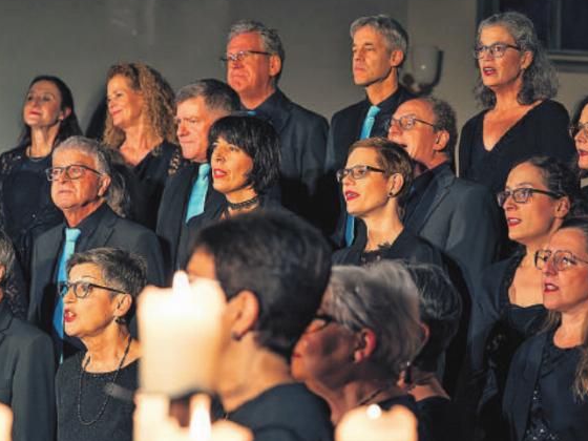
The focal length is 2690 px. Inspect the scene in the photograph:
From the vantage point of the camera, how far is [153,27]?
51.2 feet

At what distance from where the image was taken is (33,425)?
29.5 feet

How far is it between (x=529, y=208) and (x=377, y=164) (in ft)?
1.86

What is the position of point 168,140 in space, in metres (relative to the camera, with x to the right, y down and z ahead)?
(-0.56, -0.36, 11.97)

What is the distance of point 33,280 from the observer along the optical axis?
10394 millimetres

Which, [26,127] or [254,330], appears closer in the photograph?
[254,330]

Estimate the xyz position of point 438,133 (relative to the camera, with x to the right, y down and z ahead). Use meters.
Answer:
(0.53, -0.32, 9.81)

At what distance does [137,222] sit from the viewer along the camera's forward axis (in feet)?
37.2

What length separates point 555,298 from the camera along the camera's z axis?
713cm

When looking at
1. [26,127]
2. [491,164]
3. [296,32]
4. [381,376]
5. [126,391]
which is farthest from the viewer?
[296,32]

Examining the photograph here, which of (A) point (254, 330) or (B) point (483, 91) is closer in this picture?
(A) point (254, 330)

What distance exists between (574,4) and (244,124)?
24.7 feet

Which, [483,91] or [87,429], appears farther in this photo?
[483,91]

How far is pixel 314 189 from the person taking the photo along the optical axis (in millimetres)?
10696

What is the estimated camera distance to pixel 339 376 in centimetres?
485

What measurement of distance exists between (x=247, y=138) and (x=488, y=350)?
1508mm

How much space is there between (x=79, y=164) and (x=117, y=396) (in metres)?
2.30

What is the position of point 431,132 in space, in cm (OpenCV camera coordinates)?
(50, -32, 979)

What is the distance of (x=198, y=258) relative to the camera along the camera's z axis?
355 centimetres

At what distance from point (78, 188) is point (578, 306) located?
3.61m

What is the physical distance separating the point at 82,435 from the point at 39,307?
2.02m

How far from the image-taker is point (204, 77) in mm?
15588

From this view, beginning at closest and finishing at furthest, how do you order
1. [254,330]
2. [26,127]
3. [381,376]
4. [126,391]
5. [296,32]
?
[254,330], [381,376], [126,391], [26,127], [296,32]
